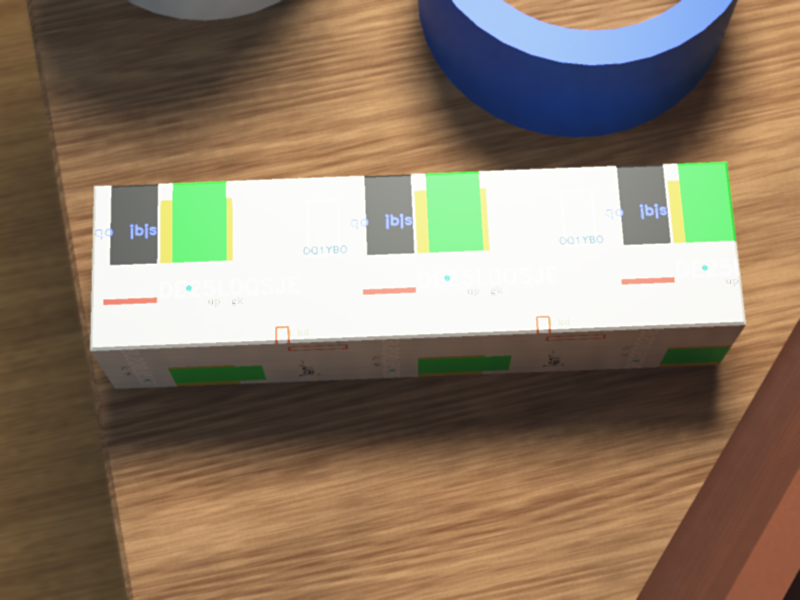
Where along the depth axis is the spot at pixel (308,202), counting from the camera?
approx. 432 mm
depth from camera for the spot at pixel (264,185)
approx. 433 mm
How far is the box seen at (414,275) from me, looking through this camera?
approx. 425 mm
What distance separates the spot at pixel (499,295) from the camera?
approx. 423 mm
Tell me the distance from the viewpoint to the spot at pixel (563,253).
approx. 427 mm
